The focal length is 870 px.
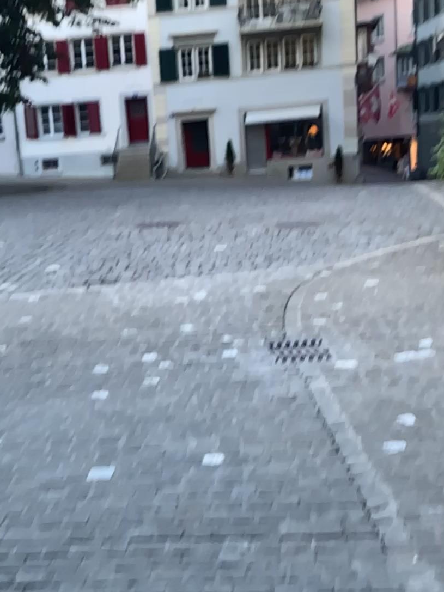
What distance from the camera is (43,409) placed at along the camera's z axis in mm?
4487

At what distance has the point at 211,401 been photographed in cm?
455

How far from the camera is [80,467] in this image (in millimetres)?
3676

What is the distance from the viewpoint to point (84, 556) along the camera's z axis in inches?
113

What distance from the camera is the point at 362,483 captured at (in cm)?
341

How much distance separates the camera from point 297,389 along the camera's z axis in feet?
15.4

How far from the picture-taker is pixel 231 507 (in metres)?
3.23

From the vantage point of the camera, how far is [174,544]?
2.94 metres
